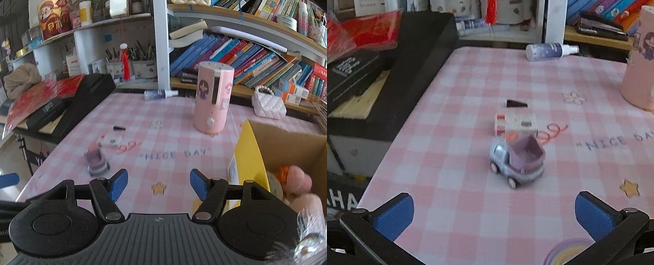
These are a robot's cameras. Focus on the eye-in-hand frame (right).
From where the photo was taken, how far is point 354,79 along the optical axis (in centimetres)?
38.2

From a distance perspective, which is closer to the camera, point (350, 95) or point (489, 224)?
point (489, 224)

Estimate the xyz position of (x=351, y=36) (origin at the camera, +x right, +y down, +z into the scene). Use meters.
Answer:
(-0.299, -0.205, 0.489)

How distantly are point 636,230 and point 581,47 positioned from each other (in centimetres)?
57.1

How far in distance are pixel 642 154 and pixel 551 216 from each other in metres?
0.167

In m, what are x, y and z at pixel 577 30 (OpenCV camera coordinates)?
(0.202, -0.238, 0.563)

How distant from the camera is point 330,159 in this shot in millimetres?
1026

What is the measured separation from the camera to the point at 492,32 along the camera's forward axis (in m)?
0.651

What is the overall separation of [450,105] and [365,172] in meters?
0.876

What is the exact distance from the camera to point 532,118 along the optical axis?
356mm

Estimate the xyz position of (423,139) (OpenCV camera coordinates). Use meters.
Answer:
(-0.088, 0.010, 0.342)

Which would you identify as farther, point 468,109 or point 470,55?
point 470,55

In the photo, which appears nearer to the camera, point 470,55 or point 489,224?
point 489,224

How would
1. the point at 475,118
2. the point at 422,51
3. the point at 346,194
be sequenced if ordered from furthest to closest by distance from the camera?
the point at 346,194 → the point at 422,51 → the point at 475,118

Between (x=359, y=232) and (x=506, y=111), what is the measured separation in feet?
1.068

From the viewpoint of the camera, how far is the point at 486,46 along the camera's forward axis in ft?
2.032

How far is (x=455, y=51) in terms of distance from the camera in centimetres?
56.9

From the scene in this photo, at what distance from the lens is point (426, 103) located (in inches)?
16.02

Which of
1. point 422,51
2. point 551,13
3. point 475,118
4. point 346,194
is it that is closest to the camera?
point 475,118

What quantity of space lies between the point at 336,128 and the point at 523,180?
30.9 centimetres

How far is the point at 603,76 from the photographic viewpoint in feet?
1.602

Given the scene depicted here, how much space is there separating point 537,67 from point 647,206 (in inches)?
13.16

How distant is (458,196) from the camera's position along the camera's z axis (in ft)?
0.895
